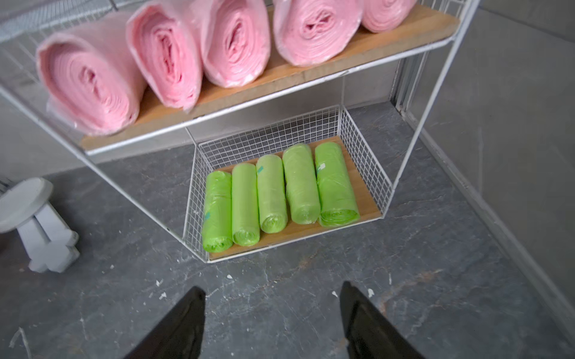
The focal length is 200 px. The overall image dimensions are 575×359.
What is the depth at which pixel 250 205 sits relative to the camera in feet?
1.059

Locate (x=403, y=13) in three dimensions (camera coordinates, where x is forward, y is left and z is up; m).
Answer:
(0.142, -0.089, 0.109)

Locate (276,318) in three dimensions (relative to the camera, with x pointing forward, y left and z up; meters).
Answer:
(0.277, 0.000, -0.178)

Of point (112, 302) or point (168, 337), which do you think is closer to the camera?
point (168, 337)

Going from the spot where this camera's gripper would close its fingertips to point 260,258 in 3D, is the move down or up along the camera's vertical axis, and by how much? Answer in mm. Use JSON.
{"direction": "down", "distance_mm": 70}

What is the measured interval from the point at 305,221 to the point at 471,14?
0.265m

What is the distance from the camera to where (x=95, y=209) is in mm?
465

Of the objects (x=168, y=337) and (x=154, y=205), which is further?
(x=154, y=205)

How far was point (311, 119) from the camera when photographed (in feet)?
1.668

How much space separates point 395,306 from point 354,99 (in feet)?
1.387

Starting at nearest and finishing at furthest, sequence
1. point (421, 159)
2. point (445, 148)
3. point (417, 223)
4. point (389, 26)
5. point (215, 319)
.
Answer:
point (389, 26) → point (215, 319) → point (417, 223) → point (421, 159) → point (445, 148)

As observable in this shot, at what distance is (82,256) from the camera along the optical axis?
0.396 meters

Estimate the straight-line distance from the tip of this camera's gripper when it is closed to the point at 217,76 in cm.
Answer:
13.4

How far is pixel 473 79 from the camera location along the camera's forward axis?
1.127 feet

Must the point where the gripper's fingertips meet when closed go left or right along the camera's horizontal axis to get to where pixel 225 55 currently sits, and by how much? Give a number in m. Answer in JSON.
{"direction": "left", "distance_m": 0.036}

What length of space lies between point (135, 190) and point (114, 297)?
223mm

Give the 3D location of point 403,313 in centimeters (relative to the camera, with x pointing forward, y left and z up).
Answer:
(25.4, -16.0, -15.8)

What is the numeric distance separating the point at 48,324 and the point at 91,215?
7.86 inches

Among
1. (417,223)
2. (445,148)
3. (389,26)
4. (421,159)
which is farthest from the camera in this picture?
(445,148)

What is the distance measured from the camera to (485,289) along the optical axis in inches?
9.96

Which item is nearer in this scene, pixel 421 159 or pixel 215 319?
pixel 215 319

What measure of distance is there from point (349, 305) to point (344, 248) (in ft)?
0.811

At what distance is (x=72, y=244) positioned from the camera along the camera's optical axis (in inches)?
15.64

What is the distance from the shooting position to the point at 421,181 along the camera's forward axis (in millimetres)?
354

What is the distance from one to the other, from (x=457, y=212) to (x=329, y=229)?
7.80 inches

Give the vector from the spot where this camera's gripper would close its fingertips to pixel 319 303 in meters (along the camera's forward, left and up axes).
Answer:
(0.182, -0.058, -0.109)

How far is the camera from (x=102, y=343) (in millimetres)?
299
